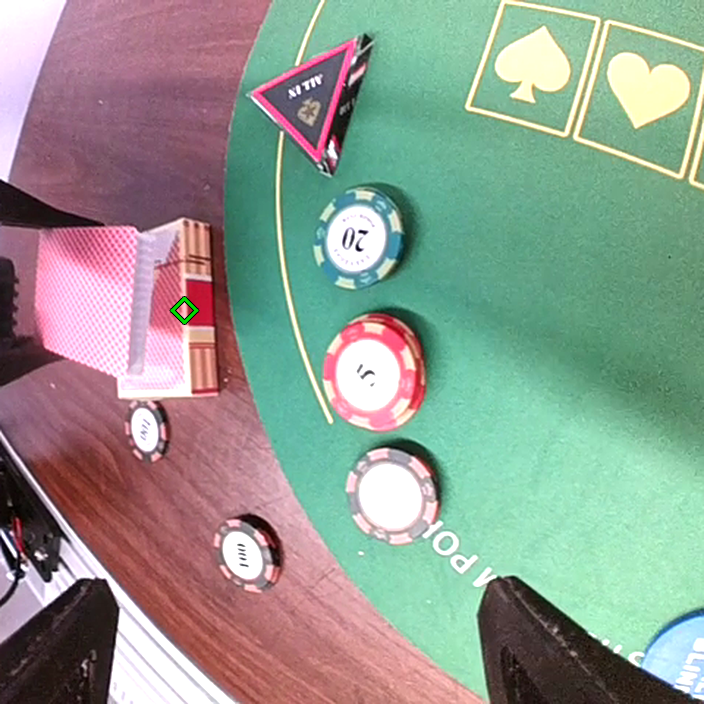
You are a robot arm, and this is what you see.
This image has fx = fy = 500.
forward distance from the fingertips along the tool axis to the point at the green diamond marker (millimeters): 169
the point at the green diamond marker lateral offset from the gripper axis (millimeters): left 55
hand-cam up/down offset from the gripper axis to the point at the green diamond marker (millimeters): up 7
